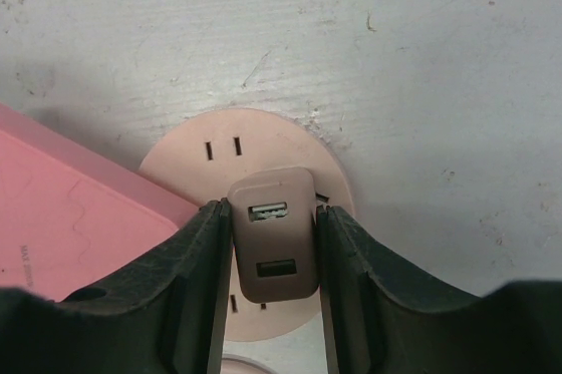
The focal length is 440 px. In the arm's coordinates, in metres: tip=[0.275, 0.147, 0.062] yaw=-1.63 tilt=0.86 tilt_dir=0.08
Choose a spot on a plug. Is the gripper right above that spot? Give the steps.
Plug: at (272, 239)
Going straight down, the gripper lands at: (273, 211)
Offset right in the image ~ 0.001 m
Offset up in the image ~ -0.008 m
Image right, in the arm's axes = (cos(yaw), sin(yaw)) = (cos(-1.63), sin(-1.63)) = (-0.059, -0.998)
Image up, in the arm's axes = (-sin(yaw), cos(yaw)) = (0.998, -0.059)
Move = offset right * image right + offset up * image up = 0.001 * (-0.059, -0.998) + (-0.008) * (0.998, -0.059) = (-0.008, -0.001) m
Goal = tip + move = (0.275, 0.147) + (-0.008, -0.001) = (0.267, 0.146) m
Distance to move = sqrt((-0.008)**2 + (-0.001)**2) = 0.008 m
Lined up (within 0.02 m)? 0.008 < 0.02, so yes
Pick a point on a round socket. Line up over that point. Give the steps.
Round socket: at (272, 133)
Going straight down, the gripper lands at: (273, 211)
Offset right in the image ~ -0.010 m
Offset up in the image ~ 0.027 m
Image right, in the arm's axes = (cos(yaw), sin(yaw)) = (cos(-1.63), sin(-1.63)) = (-0.059, -0.998)
Image up, in the arm's axes = (-sin(yaw), cos(yaw)) = (0.998, -0.059)
Move = offset right * image right + offset up * image up = -0.010 * (-0.059, -0.998) + 0.027 * (0.998, -0.059) = (0.028, 0.008) m
Goal = tip + move = (0.275, 0.147) + (0.028, 0.008) = (0.303, 0.155) m
Distance to move = sqrt(0.028**2 + 0.008**2) = 0.029 m
Lined up before the move (within 0.02 m)? 0.029 >= 0.02, so no
